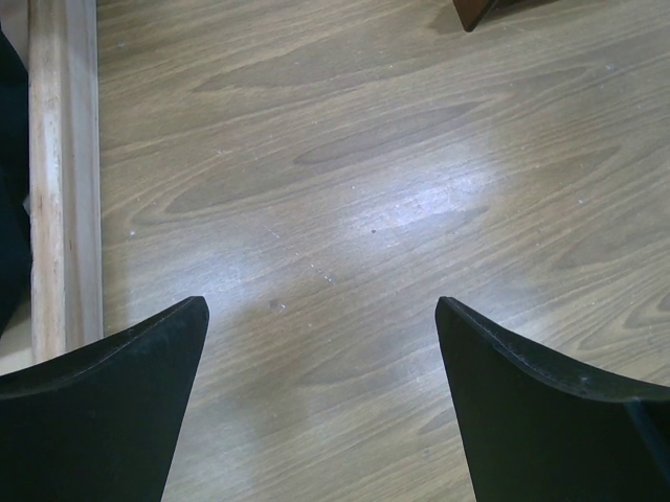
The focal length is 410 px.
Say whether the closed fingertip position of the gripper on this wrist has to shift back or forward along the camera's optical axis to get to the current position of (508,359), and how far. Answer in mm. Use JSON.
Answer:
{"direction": "back", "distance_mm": 59}

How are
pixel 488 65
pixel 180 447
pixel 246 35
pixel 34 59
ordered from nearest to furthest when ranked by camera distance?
1. pixel 34 59
2. pixel 180 447
3. pixel 246 35
4. pixel 488 65

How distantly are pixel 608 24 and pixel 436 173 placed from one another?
0.21 meters

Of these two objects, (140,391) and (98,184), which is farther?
(98,184)

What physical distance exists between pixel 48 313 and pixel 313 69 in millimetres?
237

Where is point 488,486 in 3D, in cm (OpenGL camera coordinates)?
(3.8, -5.9, -10.3)

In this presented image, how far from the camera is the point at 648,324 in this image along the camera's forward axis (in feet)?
1.08

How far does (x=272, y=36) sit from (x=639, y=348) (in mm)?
379

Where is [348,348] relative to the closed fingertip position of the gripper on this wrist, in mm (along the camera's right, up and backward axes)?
(14, -48, -144)

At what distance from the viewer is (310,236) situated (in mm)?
296

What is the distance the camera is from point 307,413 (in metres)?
0.28

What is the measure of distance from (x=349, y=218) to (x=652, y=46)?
0.31 meters

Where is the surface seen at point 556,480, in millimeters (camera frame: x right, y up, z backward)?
(39, -40, -72)

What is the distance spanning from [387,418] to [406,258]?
116 mm

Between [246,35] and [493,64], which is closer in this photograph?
[246,35]

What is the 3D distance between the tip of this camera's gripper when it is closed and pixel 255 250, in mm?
151

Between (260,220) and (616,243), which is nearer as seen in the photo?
(260,220)

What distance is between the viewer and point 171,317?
4.83 inches

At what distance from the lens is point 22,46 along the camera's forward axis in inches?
9.13

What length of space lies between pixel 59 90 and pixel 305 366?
0.23 metres

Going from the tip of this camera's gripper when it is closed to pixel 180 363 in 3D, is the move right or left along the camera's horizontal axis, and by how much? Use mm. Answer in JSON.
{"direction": "left", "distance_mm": 42}

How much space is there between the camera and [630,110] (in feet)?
1.14

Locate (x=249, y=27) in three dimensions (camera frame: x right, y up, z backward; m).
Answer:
(-0.066, 0.170, -0.303)

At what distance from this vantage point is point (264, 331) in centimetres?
28.6

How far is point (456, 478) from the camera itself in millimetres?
297

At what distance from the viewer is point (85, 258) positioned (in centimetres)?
24.8

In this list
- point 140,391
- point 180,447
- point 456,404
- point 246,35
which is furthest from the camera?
point 246,35
